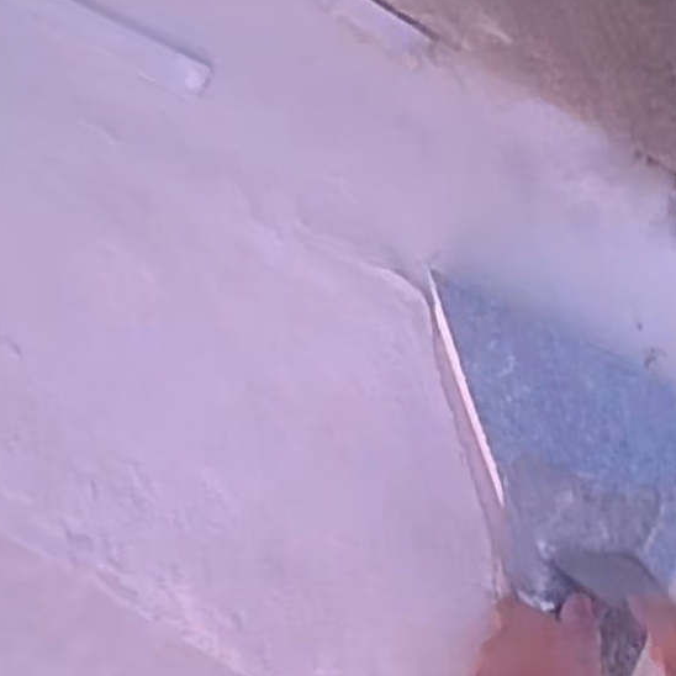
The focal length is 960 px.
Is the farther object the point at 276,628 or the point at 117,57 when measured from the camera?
the point at 117,57

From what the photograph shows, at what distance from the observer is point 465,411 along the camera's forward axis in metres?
0.58

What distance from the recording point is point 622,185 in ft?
2.03

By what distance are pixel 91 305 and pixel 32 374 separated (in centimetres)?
5.5

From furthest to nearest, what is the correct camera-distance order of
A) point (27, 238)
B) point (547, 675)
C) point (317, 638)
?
point (27, 238) → point (317, 638) → point (547, 675)

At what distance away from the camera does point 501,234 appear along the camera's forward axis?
61.5 centimetres

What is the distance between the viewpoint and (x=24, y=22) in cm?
65.9

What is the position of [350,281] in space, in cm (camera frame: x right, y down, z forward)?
(1.0, -3.4, 61.6)

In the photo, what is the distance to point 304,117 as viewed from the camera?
646mm

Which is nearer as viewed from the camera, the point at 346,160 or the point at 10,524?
the point at 10,524

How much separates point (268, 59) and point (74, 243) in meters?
0.17

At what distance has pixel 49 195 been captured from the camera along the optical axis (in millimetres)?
632

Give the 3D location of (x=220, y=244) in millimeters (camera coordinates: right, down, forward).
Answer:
(-72, -56, 626)

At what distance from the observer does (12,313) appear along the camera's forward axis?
2.009ft

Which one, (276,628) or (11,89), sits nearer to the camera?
(276,628)

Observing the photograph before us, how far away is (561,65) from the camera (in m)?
0.59

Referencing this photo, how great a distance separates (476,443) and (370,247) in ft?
0.47

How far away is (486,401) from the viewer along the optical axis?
1.874 feet

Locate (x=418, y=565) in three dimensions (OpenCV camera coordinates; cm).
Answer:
(4.9, 13.8, 56.6)

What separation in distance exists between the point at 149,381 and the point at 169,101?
18.3 cm

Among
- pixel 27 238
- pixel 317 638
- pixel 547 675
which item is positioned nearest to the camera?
pixel 547 675

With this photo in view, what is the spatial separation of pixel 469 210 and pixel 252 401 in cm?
18.3

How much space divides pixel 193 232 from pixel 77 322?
0.09 meters
